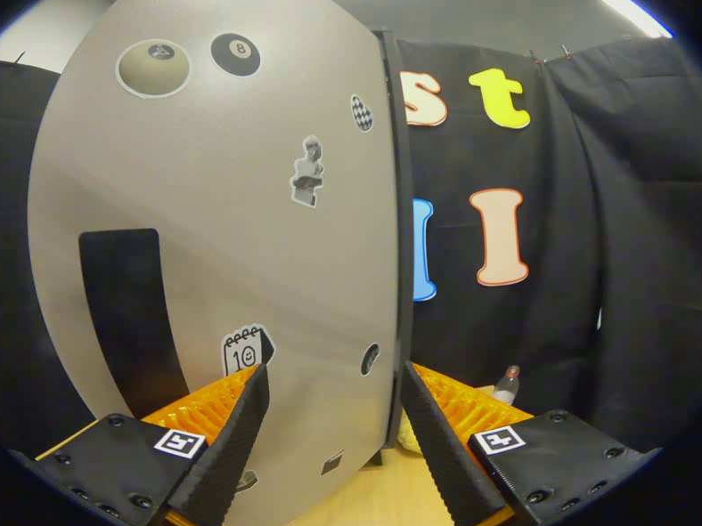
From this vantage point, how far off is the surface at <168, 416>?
8.2cm
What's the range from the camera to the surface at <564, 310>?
70.0cm
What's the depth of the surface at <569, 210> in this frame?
67.3cm
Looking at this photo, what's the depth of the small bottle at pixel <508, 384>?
56.9cm
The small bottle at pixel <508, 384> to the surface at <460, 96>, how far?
92.2cm
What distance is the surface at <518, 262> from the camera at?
72.9cm
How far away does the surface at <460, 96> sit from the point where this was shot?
70.5cm
